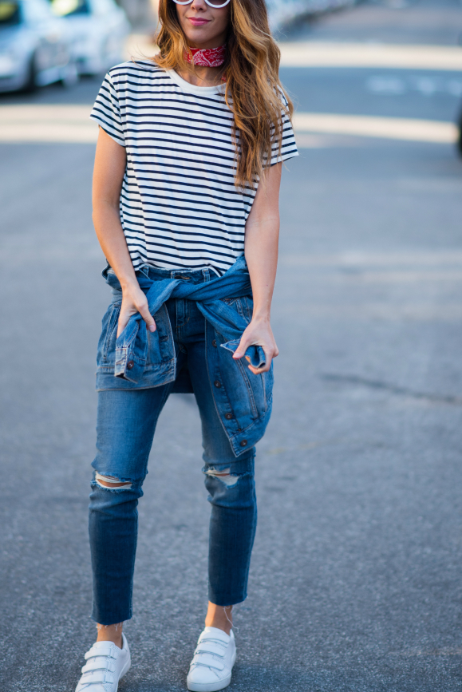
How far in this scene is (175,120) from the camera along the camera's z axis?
8.90ft

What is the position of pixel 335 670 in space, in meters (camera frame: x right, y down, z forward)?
(0.29, 0.90, 3.08)

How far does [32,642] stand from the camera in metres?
3.14

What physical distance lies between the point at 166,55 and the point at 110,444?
3.26ft

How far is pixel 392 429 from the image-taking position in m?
4.93

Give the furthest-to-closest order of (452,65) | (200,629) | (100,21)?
(452,65)
(100,21)
(200,629)

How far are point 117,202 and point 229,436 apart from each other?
658mm

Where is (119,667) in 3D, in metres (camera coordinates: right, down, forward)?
(-0.29, 0.85, 2.92)

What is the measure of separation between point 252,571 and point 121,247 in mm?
1378

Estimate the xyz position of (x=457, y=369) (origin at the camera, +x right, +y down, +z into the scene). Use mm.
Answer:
(1187, 120, 5793)

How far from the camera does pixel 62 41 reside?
19.0 metres

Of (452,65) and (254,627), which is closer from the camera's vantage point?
(254,627)

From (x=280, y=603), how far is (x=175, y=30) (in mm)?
1761

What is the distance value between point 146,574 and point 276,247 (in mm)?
1297

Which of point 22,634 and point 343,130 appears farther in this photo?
point 343,130

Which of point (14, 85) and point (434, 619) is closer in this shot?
point (434, 619)

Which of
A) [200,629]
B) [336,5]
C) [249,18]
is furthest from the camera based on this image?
[336,5]

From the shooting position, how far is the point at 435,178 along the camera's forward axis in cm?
1150

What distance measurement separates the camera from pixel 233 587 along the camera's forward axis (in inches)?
119

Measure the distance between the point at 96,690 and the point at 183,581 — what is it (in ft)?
2.46

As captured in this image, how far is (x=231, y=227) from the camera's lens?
9.22 feet

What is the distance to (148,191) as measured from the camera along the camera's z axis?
276 centimetres

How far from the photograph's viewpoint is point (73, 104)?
17553 mm
